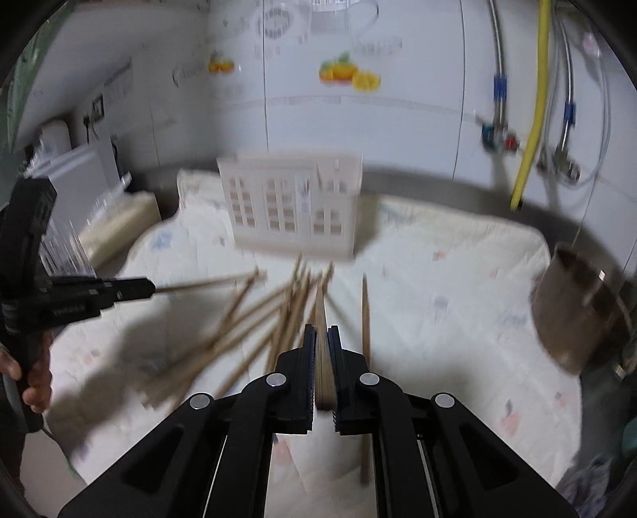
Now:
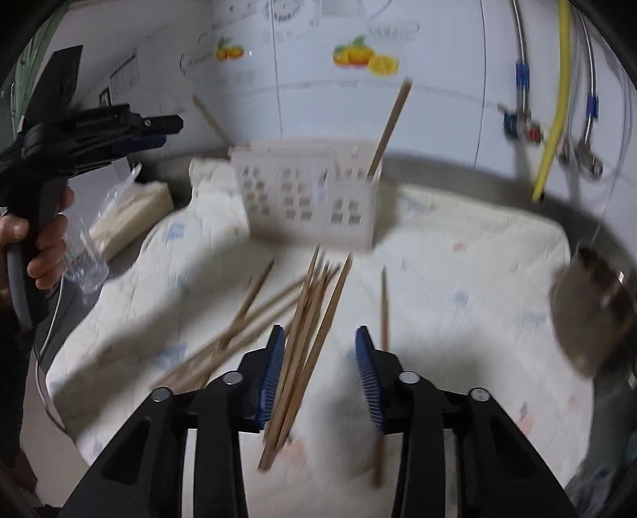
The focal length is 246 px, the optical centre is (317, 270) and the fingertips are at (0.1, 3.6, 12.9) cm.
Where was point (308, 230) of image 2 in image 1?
[291, 239]
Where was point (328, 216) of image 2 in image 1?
[311, 226]
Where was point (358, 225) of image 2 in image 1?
[340, 235]
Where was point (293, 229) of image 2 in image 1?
[277, 239]
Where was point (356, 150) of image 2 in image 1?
[338, 163]
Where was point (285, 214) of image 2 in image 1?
[269, 224]
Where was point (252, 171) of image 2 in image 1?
[238, 182]
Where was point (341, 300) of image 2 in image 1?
[324, 306]
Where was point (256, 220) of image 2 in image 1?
[241, 231]
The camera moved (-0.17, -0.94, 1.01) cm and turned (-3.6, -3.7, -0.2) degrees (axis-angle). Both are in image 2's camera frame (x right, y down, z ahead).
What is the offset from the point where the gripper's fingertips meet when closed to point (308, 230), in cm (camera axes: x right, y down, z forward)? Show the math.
In image 1: (291, 239)
Lens distortion: small
Without the rotation = (291, 239) rotated by (3.6, 3.7, 0.2) degrees = (307, 223)
Shift in y = 223 − 230 = -7 px, too small to triangulate
Depth by eye ≈ 32.4 cm
Right of the camera = (x − centre x) × depth ÷ focal length = (308 − 317) × 32.4 ÷ 246 = -1.2 cm
Down from the camera = (y − centre y) × depth ÷ focal length = (230 − 270) × 32.4 ÷ 246 = -5.3 cm
From the fingertips = (right, down, depth) − fingertips = (-1.2, -5.3, 32.4) − (0.1, 3.6, 12.9) = (-1.3, -8.9, 19.5) cm
Between the fingers? no
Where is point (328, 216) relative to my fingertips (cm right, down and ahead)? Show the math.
In image 1: (311, 226)
Lens distortion: small
Without the rotation = (311, 226) rotated by (3.6, 3.7, 0.2) degrees = (327, 210)
Shift in y = 210 − 216 = -6 px, too small to triangulate
Depth by eye ≈ 30.2 cm
Right of the camera ≈ 1.4 cm
Down from the camera ≈ -6.8 cm
From the fingertips = (right, down, depth) − fingertips = (1.4, -6.8, 30.2) − (0.1, 3.6, 12.9) = (1.3, -10.4, 17.3) cm
Between the fingers? no
